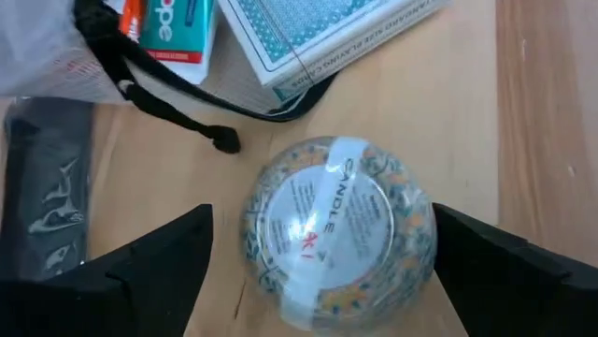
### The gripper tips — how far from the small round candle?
I'd put it at 0.8 inches.

